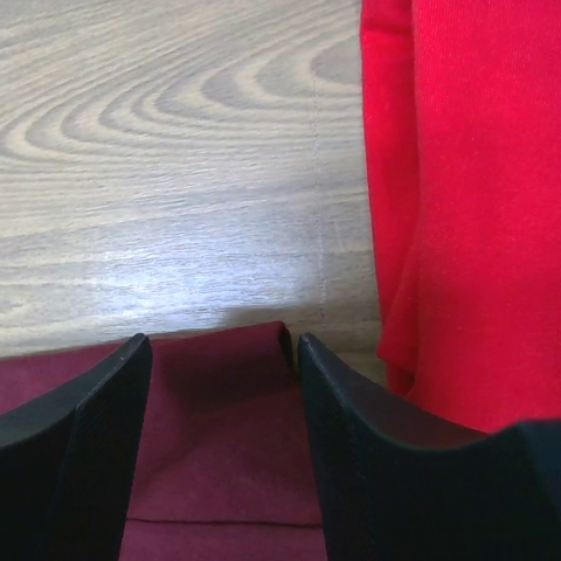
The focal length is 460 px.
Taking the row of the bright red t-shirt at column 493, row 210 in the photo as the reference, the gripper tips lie below it.
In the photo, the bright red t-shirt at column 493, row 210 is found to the right of the gripper.
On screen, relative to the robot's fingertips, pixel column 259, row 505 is lower.
